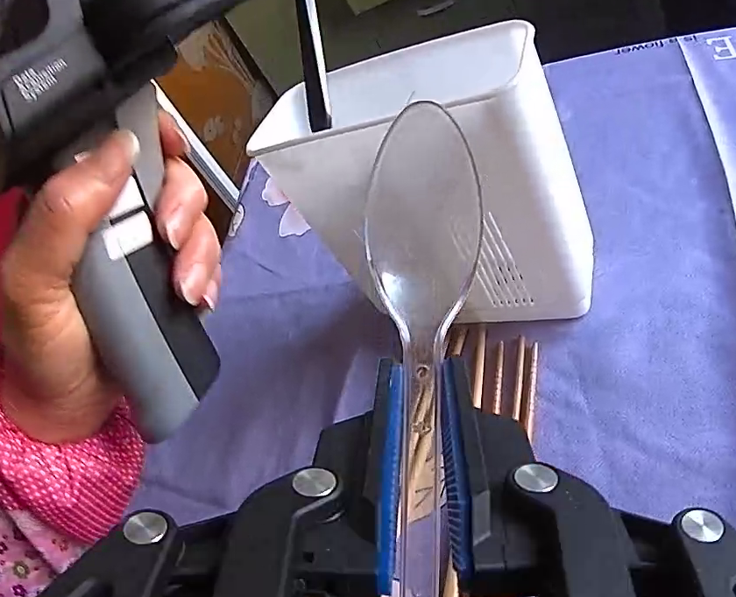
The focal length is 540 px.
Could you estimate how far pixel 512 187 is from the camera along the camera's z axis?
0.221 m

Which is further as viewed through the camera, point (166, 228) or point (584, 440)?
point (584, 440)

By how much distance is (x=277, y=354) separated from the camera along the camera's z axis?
0.400 meters

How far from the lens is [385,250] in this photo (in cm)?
14.5

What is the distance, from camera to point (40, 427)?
0.595 feet

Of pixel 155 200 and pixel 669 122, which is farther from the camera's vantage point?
pixel 669 122

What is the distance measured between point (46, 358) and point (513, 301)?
0.761ft

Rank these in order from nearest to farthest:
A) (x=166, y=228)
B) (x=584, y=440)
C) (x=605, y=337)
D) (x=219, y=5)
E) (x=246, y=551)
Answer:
(x=246, y=551), (x=219, y=5), (x=166, y=228), (x=584, y=440), (x=605, y=337)

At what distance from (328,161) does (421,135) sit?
0.096 metres

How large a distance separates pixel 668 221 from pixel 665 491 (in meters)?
0.170

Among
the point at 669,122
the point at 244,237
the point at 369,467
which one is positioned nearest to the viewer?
the point at 369,467

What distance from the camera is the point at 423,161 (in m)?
0.150

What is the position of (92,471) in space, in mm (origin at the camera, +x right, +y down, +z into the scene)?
(-114, 73, 195)

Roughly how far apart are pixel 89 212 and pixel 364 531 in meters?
0.126

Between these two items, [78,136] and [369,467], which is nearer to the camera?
[369,467]

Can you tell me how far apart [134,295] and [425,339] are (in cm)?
9.9

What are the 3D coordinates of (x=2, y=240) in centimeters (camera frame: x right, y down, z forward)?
(-85.0, -11.1, 103.6)

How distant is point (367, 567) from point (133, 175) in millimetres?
151

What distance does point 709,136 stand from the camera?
0.315 metres

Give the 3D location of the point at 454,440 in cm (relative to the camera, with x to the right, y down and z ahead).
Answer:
(1.5, 2.5, 9.3)

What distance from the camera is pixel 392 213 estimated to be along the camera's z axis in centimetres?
14.7

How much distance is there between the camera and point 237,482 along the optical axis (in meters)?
0.340

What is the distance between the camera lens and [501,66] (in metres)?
0.229
